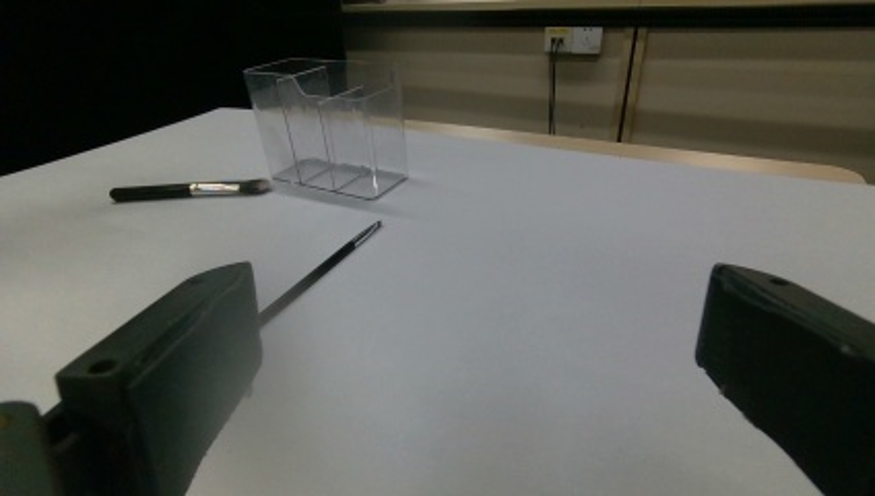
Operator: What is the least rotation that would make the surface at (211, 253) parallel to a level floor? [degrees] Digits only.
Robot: 0
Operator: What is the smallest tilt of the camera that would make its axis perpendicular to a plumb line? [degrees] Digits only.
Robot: 31
